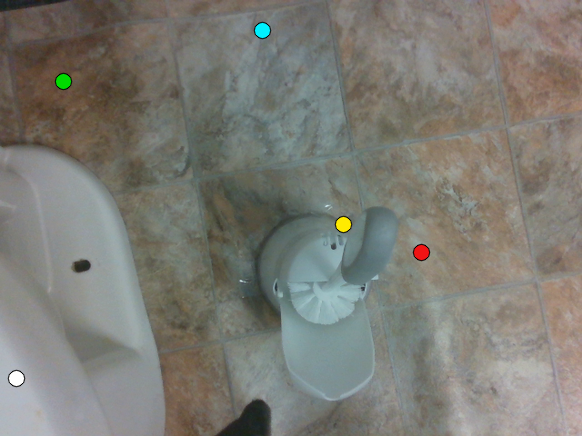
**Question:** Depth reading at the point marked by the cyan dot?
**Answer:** 696 mm

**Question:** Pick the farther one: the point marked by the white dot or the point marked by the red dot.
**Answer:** the point marked by the red dot

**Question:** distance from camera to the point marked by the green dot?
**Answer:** 681 mm

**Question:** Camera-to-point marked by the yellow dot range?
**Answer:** 681 mm

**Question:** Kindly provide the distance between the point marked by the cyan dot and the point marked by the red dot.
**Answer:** 343 mm

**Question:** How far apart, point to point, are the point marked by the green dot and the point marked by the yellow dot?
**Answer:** 385 mm

